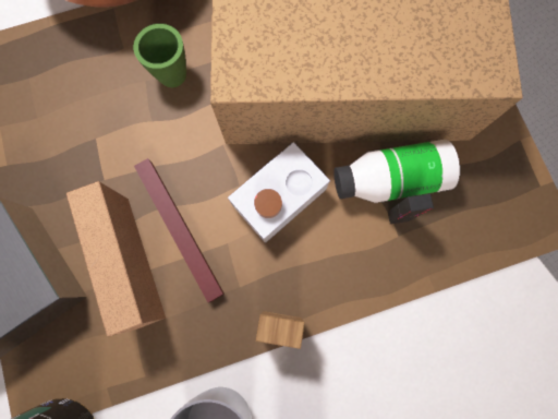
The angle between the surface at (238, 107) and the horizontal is 89 deg.
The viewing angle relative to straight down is 11 deg.
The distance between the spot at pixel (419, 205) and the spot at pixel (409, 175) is 1.5 inches.
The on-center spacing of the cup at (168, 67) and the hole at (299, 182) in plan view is 7.2 inches.
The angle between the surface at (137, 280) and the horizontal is 90 deg.
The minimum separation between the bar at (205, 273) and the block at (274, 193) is 1.9 inches.
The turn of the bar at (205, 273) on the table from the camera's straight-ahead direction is 29 deg.
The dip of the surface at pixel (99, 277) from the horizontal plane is 0 deg.
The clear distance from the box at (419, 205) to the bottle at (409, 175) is 0.3 inches.
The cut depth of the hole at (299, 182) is 0.2 inches.
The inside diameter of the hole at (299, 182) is 1.0 inches.
